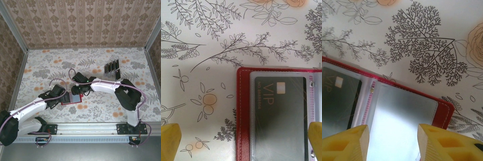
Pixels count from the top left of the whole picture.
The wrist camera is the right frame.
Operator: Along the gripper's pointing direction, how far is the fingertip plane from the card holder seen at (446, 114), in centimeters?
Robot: The card holder seen at (446, 114): 2 centimeters.
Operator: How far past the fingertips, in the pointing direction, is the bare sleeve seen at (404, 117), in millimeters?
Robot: 32 millimeters.
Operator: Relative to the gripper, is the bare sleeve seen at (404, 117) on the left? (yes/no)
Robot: No.
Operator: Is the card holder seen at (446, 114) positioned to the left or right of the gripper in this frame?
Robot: Going by the photo, right.
